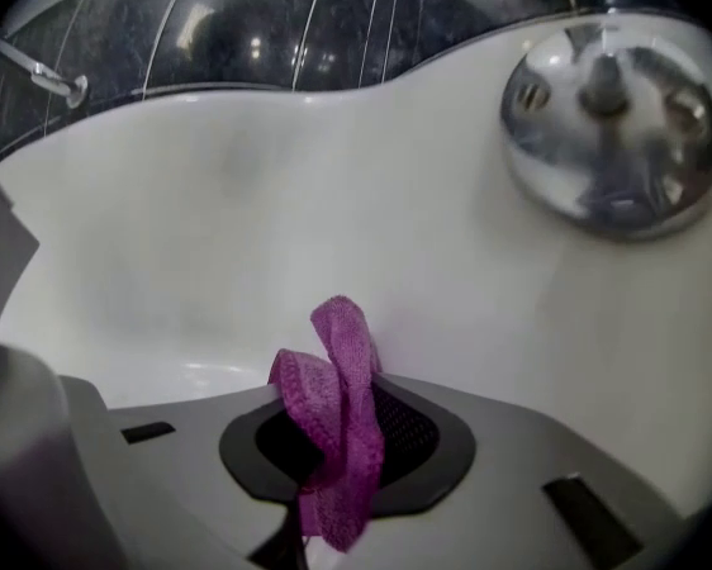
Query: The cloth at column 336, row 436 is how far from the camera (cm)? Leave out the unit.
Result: 7.1
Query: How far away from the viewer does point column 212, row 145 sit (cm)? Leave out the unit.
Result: 14.3
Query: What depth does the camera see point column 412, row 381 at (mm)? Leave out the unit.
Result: 91
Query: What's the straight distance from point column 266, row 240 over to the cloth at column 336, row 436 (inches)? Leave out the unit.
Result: 7.4
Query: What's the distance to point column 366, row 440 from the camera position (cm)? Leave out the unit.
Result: 7.6
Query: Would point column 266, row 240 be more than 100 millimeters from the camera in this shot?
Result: Yes.
